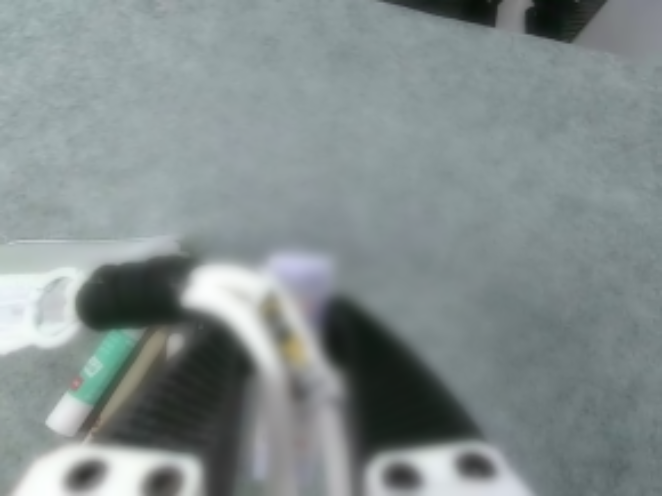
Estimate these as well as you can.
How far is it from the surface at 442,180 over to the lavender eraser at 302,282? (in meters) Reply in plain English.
That's roughly 0.264 m.
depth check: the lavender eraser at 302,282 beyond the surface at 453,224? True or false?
false
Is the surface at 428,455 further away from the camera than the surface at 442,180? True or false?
false
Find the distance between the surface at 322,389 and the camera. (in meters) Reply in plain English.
Depth: 0.114 m.
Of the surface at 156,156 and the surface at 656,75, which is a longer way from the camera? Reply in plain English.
My answer is the surface at 656,75.
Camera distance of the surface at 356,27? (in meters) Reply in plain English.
It's roughly 0.414 m from the lens.
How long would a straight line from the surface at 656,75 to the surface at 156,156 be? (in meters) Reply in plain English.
Roughly 0.437 m in a straight line.
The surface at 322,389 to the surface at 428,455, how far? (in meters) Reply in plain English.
I get 0.041 m.
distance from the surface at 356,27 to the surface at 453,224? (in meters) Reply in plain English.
0.196 m
